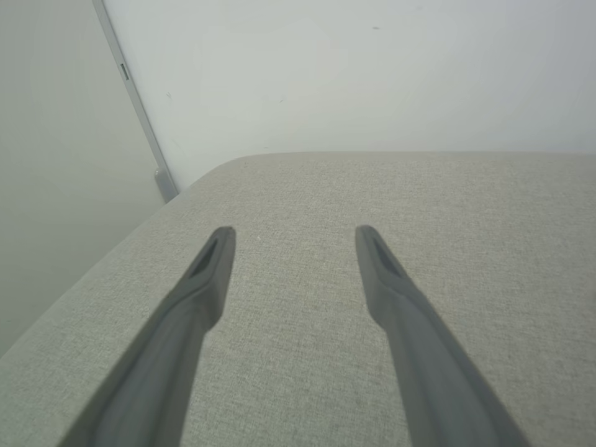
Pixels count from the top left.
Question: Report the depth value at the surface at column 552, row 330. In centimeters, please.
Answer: 18.7 centimeters from the camera.

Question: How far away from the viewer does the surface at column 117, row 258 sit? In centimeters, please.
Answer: It's about 35.7 centimeters away.

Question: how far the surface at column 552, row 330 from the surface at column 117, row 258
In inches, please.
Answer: It comes to 16.3 inches.

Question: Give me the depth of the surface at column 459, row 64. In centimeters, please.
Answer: The surface at column 459, row 64 sits about 52.1 centimeters away.

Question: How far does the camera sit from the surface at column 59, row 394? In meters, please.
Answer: Somewhere near 0.224 meters.

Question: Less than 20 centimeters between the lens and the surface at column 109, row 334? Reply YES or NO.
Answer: NO

